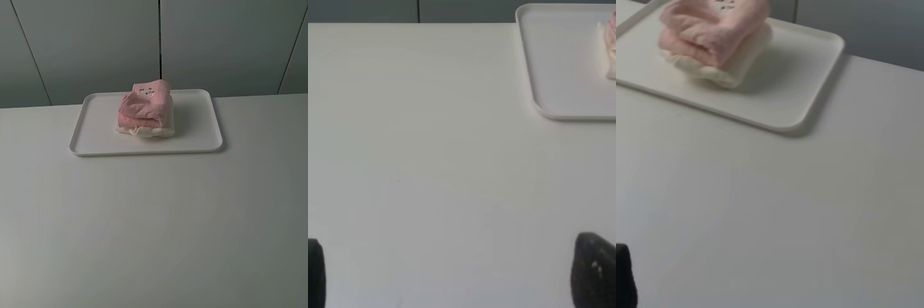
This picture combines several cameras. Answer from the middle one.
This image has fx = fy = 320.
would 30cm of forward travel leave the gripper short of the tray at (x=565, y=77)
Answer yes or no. yes
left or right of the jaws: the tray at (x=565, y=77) right
